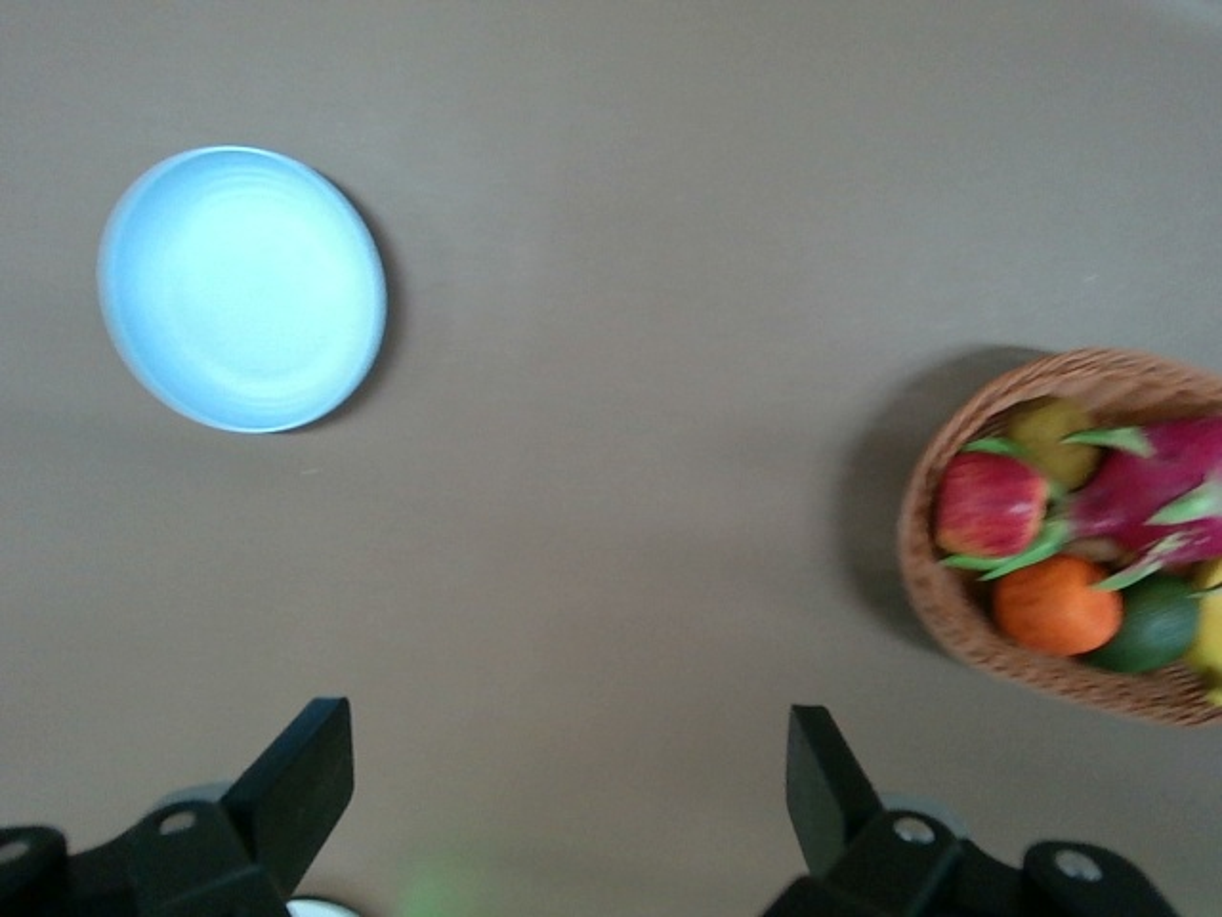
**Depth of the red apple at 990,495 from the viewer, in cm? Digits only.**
47.2

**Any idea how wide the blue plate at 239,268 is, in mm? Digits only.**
204

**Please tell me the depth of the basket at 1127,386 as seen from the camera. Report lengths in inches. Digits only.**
19.6

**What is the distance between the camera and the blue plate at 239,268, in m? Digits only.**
0.534

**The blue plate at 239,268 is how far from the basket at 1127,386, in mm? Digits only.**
629

